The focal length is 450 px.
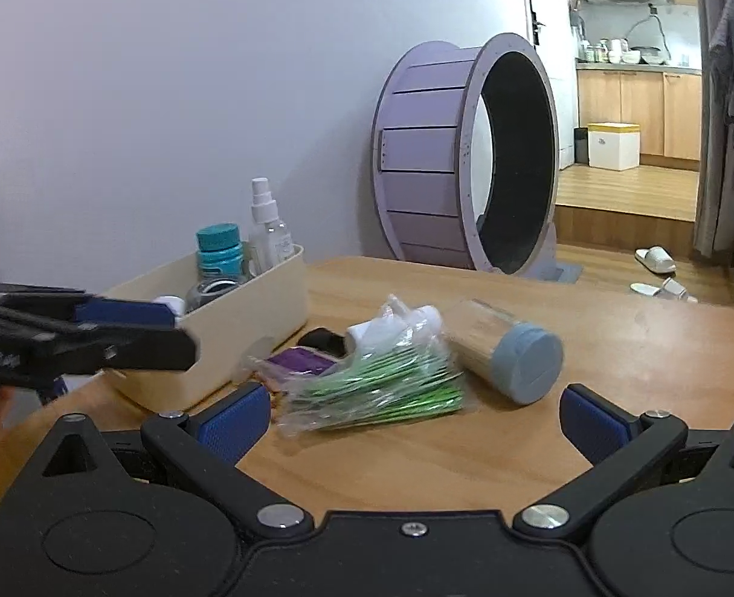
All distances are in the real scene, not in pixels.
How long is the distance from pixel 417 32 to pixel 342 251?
0.831m

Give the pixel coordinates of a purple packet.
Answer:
(303, 362)

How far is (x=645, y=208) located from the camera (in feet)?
6.008

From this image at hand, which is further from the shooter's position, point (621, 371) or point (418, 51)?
point (418, 51)

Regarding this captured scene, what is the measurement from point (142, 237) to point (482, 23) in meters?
1.705

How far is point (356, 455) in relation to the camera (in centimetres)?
26.0

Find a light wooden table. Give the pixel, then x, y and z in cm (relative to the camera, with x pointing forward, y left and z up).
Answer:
[672,362], at (28.0, -22.7, -5.1)

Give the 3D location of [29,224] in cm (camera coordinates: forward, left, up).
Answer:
(66.7, 64.1, 12.7)

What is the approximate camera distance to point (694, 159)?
2513 mm

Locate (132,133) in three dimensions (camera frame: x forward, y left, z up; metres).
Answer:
(0.791, 0.488, 0.326)

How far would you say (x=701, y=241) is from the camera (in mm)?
1490

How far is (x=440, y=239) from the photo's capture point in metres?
1.181

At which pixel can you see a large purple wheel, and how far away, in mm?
[461, 155], 1028 mm

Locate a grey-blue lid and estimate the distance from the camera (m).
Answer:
(507, 355), 0.263 m

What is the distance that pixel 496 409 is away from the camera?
0.278 m

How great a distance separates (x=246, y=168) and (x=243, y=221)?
12.7 cm

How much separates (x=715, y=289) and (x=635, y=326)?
4.794 ft

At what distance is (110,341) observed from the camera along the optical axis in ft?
0.518

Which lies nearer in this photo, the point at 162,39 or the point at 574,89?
the point at 162,39

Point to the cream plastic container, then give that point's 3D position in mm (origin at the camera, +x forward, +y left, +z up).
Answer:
(257, 325), at (359, 89, -22)

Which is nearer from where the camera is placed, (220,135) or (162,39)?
(162,39)

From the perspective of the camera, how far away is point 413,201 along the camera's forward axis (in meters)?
1.169
